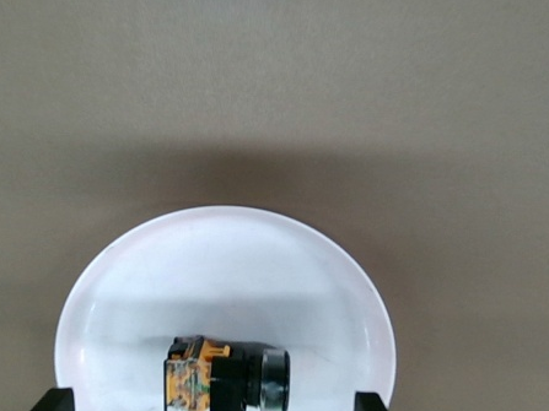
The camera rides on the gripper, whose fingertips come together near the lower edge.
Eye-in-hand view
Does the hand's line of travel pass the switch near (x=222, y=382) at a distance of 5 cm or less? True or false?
true

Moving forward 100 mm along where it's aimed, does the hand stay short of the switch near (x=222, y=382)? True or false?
false

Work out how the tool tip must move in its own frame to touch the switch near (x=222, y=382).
0.2 cm to the left; 2.9 cm down; 8.1 cm forward

